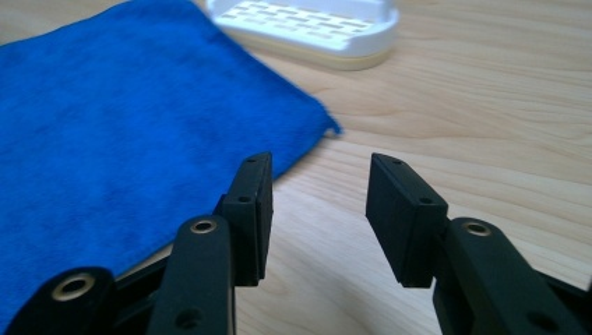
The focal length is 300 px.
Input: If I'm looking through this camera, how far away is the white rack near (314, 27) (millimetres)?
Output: 244 millimetres
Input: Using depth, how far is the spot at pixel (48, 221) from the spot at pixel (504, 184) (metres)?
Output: 0.236 metres
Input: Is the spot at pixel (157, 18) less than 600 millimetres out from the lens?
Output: yes
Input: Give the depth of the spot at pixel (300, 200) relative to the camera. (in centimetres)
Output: 15.7 centimetres
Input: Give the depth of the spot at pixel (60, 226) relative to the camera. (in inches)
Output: 6.1 inches
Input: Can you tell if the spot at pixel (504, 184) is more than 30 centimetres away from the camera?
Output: no
